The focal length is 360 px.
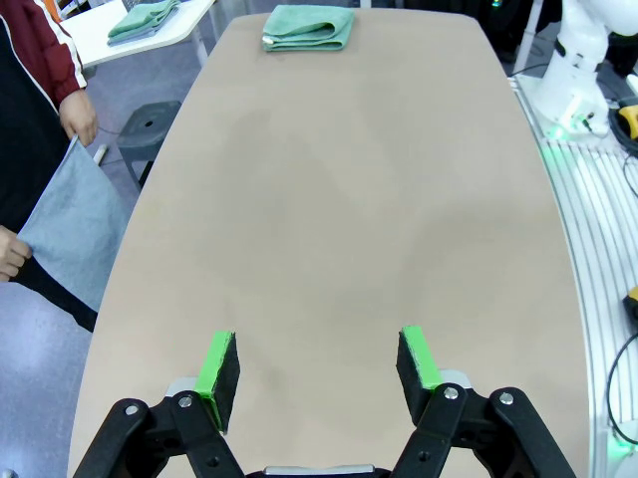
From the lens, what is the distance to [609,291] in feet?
1.601

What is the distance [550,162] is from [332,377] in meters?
0.629

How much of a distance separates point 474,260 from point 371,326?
145 millimetres

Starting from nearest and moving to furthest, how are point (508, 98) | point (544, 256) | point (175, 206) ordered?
point (544, 256)
point (175, 206)
point (508, 98)

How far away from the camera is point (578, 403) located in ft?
0.974

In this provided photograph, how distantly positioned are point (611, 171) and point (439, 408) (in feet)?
2.773

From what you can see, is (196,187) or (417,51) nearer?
(196,187)

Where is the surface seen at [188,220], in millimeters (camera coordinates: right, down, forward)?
(-170, -35, 461)

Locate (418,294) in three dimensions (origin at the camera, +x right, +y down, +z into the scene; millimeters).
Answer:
(111, 52, 384)

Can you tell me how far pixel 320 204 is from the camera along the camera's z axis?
1.486 feet

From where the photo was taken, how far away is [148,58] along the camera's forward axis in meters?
2.430

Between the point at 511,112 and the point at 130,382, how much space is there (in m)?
0.681

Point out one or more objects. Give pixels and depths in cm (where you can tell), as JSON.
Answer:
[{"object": "mint green towel", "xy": [308, 28], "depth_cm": 63.9}, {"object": "light blue towel", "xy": [70, 230]}]

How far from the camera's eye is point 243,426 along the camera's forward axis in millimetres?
330

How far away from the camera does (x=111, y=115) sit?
82.43 inches

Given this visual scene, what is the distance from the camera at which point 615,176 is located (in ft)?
1.980

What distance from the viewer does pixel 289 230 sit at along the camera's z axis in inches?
17.24

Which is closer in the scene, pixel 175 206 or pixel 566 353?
pixel 566 353
